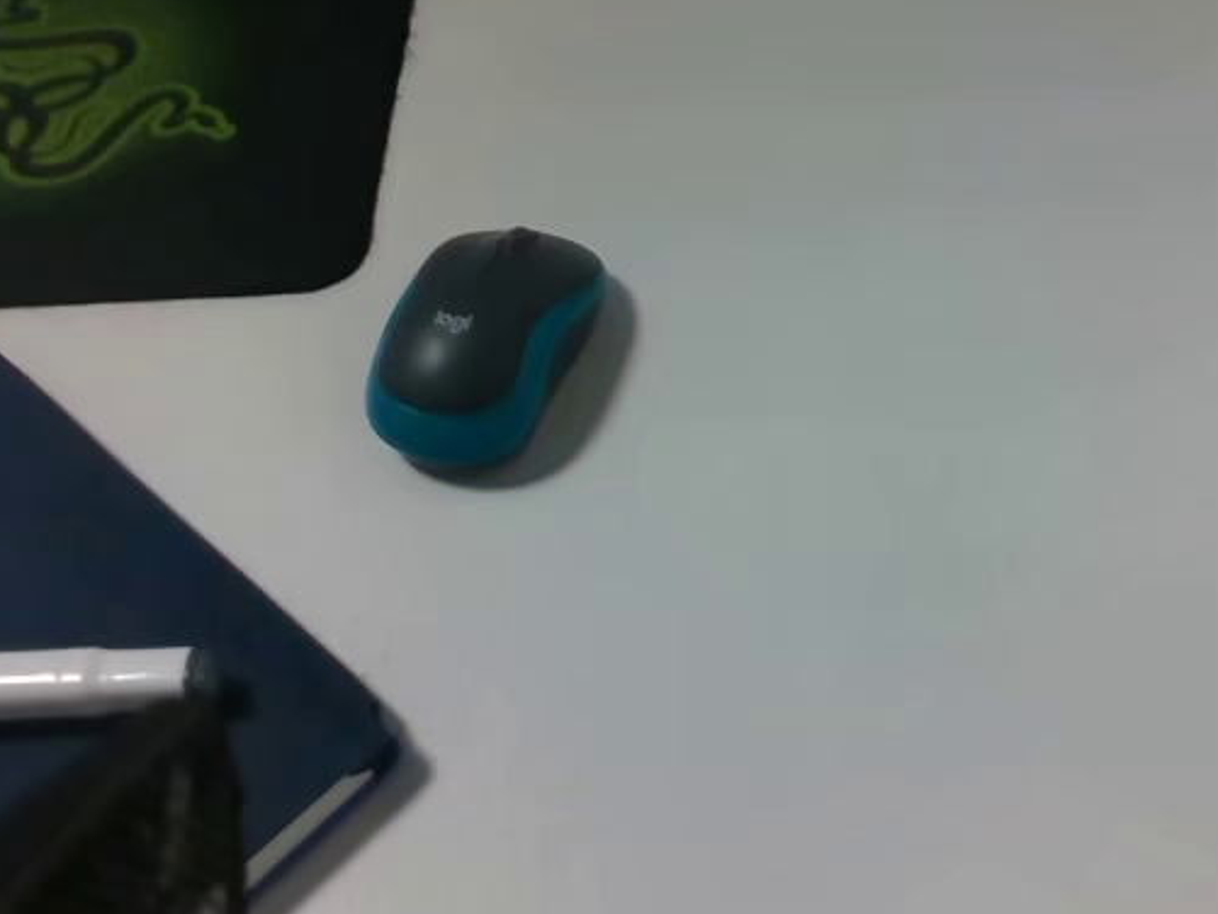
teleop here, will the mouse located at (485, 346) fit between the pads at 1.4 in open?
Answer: No
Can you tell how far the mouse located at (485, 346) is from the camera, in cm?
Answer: 43.1 cm
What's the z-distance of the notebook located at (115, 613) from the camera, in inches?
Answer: 16.3 in
